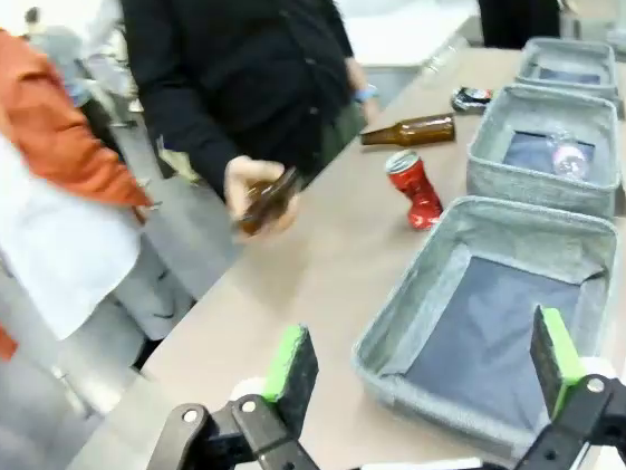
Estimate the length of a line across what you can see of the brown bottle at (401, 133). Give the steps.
True span: about 18.8 cm
Edges: (360, 139), (453, 126)
Span in pixels = sqrt((453 - 360)^2 + (139 - 126)^2) = 94 px
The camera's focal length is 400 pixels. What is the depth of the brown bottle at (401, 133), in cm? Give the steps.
Distance = focal length * true span / span in pixels = 400 * 18.8 / 94 = 80.0 cm
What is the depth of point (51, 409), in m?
1.48
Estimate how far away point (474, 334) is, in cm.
44.5
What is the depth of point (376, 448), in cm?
37.9
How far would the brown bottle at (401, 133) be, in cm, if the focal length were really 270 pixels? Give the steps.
Distance = focal length * true span / span in pixels = 270 * 18.8 / 94 = 54.0 cm
